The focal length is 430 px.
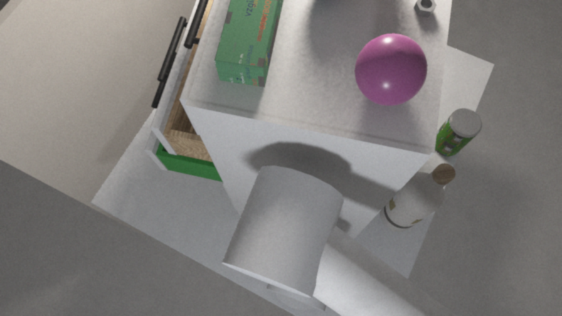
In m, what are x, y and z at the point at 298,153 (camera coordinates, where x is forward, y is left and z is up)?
(0.487, -0.020, 0.005)

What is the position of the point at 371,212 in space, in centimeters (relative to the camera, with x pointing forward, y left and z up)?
(65.6, -14.0, -8.5)

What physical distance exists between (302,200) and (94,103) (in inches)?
32.01

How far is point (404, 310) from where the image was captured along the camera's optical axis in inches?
17.90

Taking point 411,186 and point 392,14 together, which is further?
point 411,186

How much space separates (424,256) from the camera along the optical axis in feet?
5.53

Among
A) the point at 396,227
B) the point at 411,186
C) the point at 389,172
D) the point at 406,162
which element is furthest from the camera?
the point at 396,227

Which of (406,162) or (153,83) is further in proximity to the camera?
(153,83)

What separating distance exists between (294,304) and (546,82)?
173.4cm

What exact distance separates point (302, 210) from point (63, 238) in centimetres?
161.2

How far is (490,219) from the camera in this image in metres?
1.73

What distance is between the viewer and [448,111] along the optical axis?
3.328 feet

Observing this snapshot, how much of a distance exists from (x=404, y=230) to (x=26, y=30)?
837 millimetres

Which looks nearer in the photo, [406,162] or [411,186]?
[406,162]

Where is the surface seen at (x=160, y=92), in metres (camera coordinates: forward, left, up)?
(0.735, 0.207, 0.113)

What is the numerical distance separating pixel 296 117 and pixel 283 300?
527mm

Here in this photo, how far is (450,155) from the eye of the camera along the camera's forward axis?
0.97m

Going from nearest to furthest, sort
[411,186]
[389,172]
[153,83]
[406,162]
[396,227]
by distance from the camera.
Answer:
[406,162], [389,172], [411,186], [396,227], [153,83]

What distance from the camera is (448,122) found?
2.902 ft

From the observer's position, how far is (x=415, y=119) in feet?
1.39

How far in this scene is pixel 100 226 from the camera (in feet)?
5.71

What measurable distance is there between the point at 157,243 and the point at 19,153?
0.89 metres

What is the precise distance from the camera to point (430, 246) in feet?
5.57
